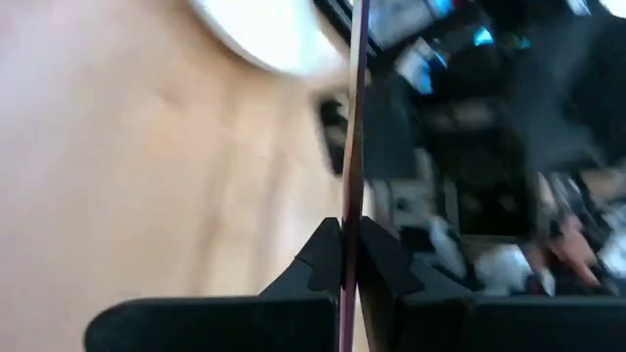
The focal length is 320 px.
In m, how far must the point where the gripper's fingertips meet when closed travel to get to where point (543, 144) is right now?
0.09

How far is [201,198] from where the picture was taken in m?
0.23

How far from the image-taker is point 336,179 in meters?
0.40

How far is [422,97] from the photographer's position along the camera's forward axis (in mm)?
170

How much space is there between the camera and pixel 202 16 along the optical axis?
0.844 ft

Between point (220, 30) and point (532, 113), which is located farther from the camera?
point (220, 30)

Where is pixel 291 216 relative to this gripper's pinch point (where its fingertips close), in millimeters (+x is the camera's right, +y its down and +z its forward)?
(-33, 17, 201)

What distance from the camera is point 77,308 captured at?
15.9 centimetres

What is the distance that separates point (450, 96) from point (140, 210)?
0.631 ft

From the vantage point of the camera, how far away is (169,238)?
0.680ft

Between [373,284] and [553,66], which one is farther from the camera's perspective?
[553,66]

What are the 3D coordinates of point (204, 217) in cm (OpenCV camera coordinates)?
(-8.1, 2.8, 23.2)

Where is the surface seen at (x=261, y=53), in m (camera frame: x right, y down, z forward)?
(-0.055, -0.127, 0.320)

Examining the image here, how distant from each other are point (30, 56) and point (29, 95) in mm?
24

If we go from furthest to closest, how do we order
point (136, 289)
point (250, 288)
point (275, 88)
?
point (275, 88)
point (250, 288)
point (136, 289)

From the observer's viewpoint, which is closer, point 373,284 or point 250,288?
point 373,284

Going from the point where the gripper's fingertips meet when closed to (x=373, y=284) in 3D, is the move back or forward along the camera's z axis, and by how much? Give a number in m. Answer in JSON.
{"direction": "back", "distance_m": 0.037}

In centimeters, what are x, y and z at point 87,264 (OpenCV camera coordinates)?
(-12.2, 4.5, 16.7)

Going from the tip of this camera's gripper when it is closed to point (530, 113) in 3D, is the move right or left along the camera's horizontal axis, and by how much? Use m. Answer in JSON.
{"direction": "right", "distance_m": 0.078}

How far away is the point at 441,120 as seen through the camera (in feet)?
0.55

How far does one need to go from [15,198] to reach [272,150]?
0.642 ft

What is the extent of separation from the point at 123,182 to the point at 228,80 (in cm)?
13.8

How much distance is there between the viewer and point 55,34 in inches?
7.25

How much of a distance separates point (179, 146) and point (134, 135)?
1.24 inches

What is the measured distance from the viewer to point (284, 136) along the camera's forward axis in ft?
1.10

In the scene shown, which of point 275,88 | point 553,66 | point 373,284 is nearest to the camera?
point 373,284

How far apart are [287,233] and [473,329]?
0.27 meters
